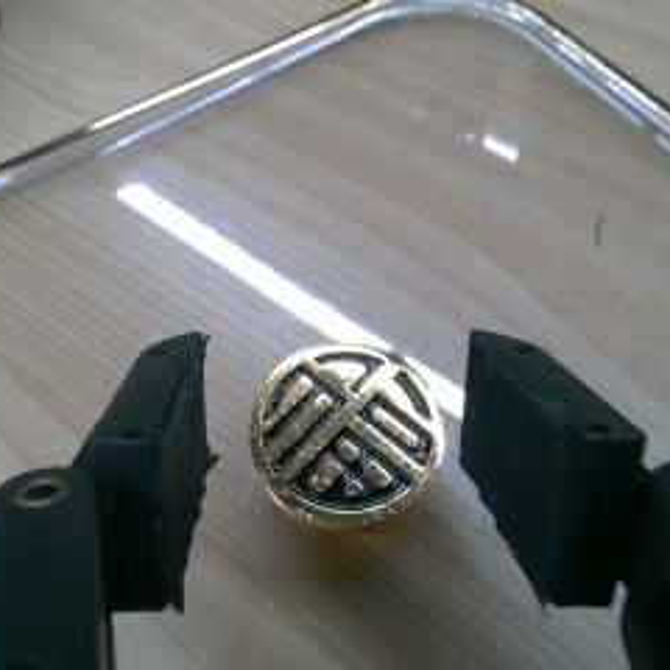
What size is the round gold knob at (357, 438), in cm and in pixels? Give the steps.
Real size: about 2.9 cm
Endpoints: (252, 438), (442, 438)
Apparent size = 442 - 252 = 190 px
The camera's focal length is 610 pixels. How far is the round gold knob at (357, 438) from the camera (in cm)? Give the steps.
Depth = focal length * real size / apparent size = 610 * 2.9 / 190 = 9.3 cm
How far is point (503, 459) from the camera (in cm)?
8.1
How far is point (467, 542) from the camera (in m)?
0.119
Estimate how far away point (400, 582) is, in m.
0.116
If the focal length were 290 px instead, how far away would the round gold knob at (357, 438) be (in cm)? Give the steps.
Depth = focal length * real size / apparent size = 290 * 2.9 / 190 = 4.4 cm
